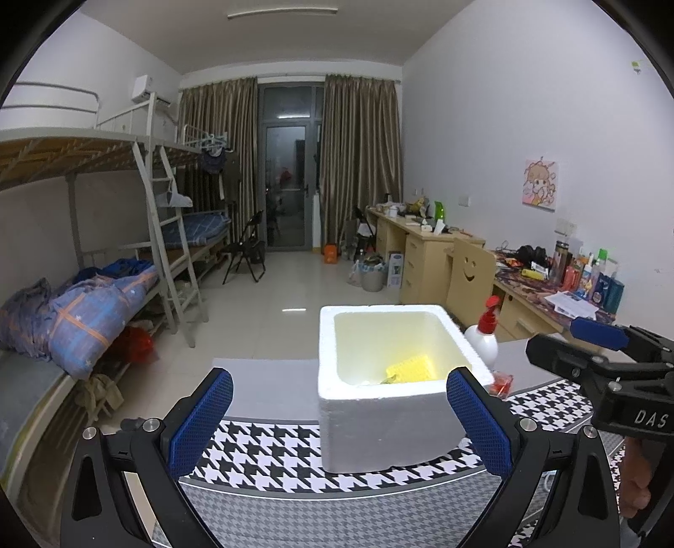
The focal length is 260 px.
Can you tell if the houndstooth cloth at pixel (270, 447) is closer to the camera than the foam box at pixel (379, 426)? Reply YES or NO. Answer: NO
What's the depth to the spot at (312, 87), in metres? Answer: 2.931 m
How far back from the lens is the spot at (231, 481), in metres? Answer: 0.249 m
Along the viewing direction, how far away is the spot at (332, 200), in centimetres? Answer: 348.6 cm
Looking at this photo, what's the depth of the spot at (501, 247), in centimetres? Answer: 152.0 cm
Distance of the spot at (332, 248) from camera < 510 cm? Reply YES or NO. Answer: YES
